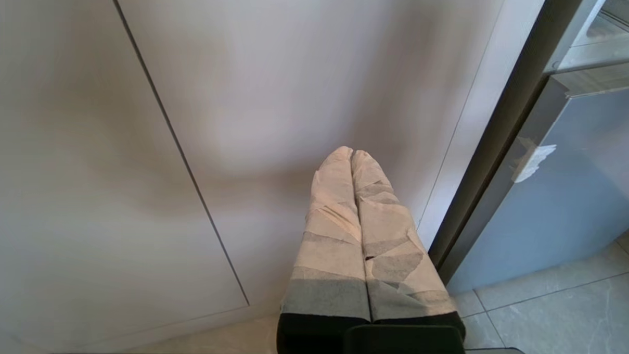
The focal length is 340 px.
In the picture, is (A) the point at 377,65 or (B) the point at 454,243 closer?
(A) the point at 377,65

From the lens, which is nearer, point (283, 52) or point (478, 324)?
point (283, 52)

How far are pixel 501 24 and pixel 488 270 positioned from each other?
743 millimetres

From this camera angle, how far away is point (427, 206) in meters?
0.772

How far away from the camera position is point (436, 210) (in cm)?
79.4

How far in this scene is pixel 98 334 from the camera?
826mm

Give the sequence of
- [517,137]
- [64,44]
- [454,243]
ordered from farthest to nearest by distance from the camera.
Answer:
[454,243]
[517,137]
[64,44]

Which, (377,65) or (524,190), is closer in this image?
(377,65)

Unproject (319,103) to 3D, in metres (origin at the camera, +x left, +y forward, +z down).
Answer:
(-0.006, 0.479, -0.103)

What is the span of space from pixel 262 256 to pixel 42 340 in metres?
0.533

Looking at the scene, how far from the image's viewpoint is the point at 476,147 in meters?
0.695

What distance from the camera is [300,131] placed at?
1.669ft

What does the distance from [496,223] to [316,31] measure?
58.1cm

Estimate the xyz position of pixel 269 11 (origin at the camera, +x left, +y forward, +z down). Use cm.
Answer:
(5.0, 36.9, -17.9)

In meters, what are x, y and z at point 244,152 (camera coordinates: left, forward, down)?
(0.106, 0.510, -0.036)

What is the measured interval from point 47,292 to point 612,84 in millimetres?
1025

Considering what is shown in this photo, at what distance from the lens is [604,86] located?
1.622 feet

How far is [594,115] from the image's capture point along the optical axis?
521 millimetres

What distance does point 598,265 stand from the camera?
43.71 inches

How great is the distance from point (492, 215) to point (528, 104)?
0.812 ft

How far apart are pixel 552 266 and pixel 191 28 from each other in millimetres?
1280

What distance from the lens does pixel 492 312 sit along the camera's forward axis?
3.381ft

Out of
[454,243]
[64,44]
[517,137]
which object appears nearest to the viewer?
[64,44]
